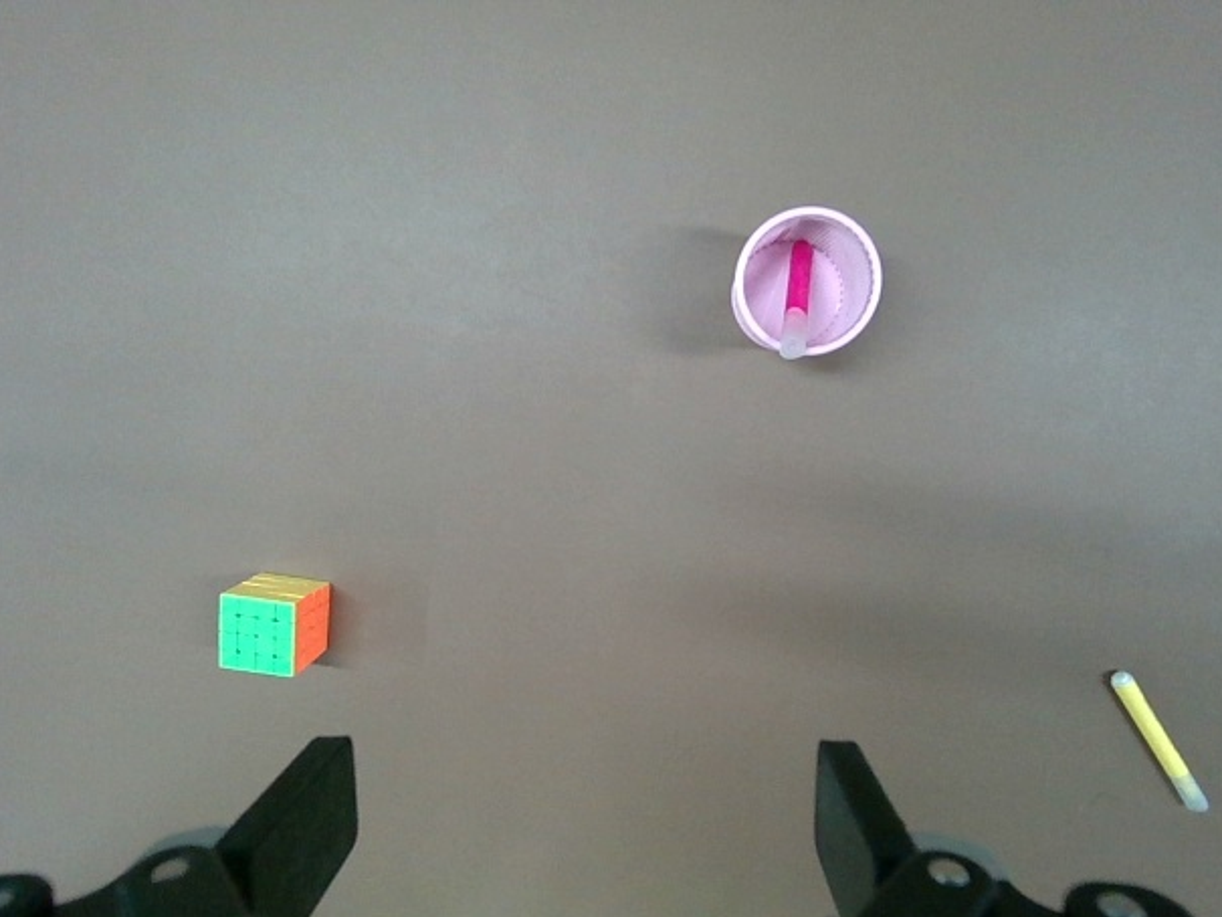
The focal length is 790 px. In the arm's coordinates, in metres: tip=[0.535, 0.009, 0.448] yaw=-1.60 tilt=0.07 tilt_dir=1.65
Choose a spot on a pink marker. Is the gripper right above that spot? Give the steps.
Pink marker: at (794, 338)
Going straight down, the gripper lands at: (666, 516)
Gap right in the picture ≈ 0.085 m
Gap up in the picture ≈ 0.124 m
Picture right, in the arm's axes = (cos(yaw), sin(yaw)) = (cos(-1.60), sin(-1.60)) = (-0.029, -1.000)
Picture up, in the arm's axes = (-sin(yaw), cos(yaw)) = (1.000, -0.029)
Move = gap right × picture right + gap up × picture up = 0.085 × (-0.029, -1.000) + 0.124 × (1.000, -0.029) = (0.122, -0.089) m
Target = tip + move = (0.535, 0.009) + (0.122, -0.089) = (0.657, -0.080) m
Distance to move = √(0.122² + (-0.089)²) = 0.151 m
Lined up (within 0.02 m)? 0.151 ≥ 0.02, so no
